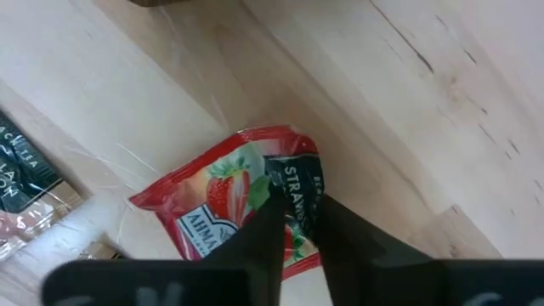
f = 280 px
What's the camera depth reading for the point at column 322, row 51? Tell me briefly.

Looks like 3 inches.

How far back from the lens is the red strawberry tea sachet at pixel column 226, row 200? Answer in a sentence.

I'd say 4 inches.

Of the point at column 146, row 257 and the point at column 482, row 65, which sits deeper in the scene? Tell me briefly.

The point at column 146, row 257, I'd say.

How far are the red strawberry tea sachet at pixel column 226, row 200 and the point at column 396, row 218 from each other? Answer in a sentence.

I'd say 3 inches.

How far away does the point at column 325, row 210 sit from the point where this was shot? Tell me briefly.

Looks like 3 inches.

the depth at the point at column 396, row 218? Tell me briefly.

Roughly 4 inches.

